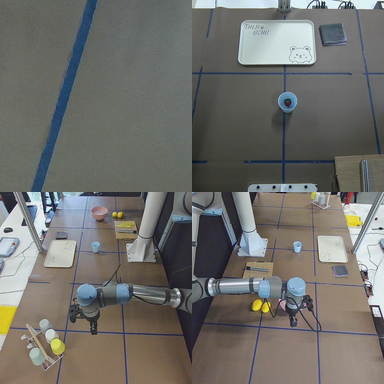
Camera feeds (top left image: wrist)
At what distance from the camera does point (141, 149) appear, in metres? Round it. 0.35 metres.
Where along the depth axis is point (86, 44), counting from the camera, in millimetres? 328 millimetres.
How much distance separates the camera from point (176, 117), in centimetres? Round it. 35 centimetres.
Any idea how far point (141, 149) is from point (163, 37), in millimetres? 109 millimetres.
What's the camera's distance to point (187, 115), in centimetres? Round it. 36 centimetres.
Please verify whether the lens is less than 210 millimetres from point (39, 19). No.
